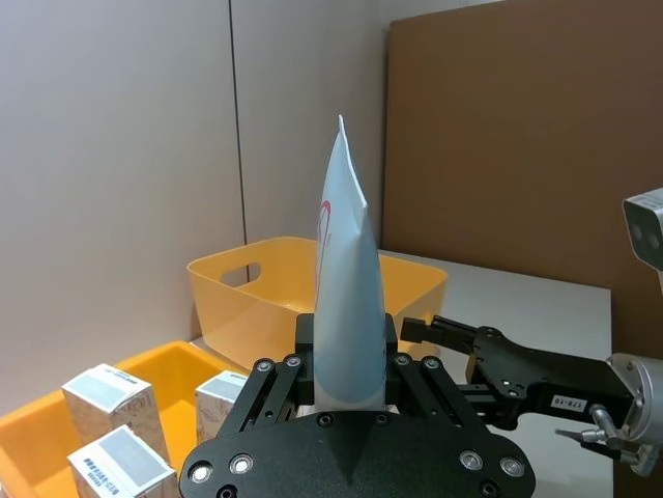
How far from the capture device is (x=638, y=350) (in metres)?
0.739

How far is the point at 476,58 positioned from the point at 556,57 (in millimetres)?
144

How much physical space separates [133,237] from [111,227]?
0.030m

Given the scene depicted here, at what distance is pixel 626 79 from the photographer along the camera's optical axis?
2.148 ft

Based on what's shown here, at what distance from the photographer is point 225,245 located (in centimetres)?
61.0

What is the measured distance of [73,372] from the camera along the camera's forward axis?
446 millimetres

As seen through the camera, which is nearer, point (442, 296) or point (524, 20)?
point (442, 296)

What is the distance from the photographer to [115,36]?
1.395 feet

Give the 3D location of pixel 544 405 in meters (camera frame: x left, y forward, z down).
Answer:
(-0.140, 0.266, 0.101)

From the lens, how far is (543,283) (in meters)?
0.784

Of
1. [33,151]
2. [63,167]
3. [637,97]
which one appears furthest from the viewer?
[637,97]

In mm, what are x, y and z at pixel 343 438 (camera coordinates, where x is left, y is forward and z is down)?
(-4, 129, 60)

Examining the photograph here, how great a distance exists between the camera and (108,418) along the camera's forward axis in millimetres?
283

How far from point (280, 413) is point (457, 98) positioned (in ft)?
2.713

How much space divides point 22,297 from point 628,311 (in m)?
0.911

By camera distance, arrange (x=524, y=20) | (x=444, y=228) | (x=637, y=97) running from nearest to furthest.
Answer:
1. (x=637, y=97)
2. (x=524, y=20)
3. (x=444, y=228)

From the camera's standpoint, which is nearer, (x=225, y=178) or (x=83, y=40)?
(x=83, y=40)

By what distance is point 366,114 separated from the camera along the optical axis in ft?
2.922

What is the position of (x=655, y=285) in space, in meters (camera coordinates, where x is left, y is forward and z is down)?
(-0.562, 0.699, 0.060)

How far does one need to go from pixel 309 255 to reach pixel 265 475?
1.770 ft

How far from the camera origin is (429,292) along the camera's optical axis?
1.466 ft

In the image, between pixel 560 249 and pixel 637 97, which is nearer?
pixel 637 97

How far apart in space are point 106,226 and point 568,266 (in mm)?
781
